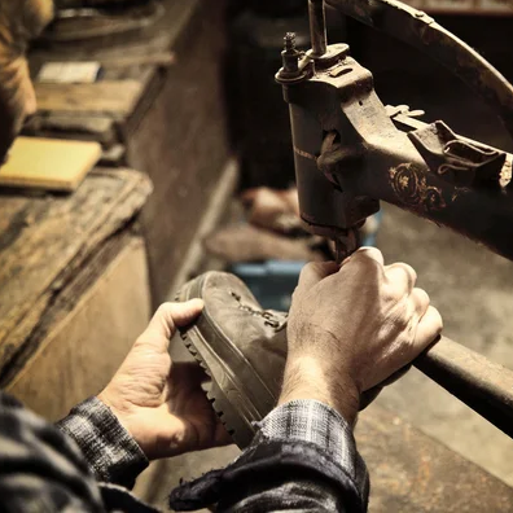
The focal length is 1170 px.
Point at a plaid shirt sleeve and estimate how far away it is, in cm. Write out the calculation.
Location: (104, 443)
Opposite edges: (74, 407), (135, 478)
Span in pixels = √((135 - 74)² + (478 - 407)²) = 94 px
True span ≈ 10.6 cm
Depth = focal length · true span / span in pixels = 1170 · 10.6 / 94 = 131.9 cm
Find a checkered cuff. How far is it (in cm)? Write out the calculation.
Location: (316, 433)
Opposite edges: (273, 410), (365, 467)
Span in pixels = √((365 - 273)² + (467 - 410)²) = 108 px
True span ≈ 11.1 cm
Depth = focal length · true span / span in pixels = 1170 · 11.1 / 108 = 120.2 cm
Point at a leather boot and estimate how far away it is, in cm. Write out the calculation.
Location: (241, 353)
Opposite edges: (192, 280), (275, 404)
Span in pixels = √((275 - 192)² + (404 - 280)²) = 149 px
True span ≈ 17.8 cm
Depth = focal length · true span / span in pixels = 1170 · 17.8 / 149 = 139.8 cm
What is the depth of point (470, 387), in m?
1.338
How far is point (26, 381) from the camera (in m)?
1.766
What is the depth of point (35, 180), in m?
2.021
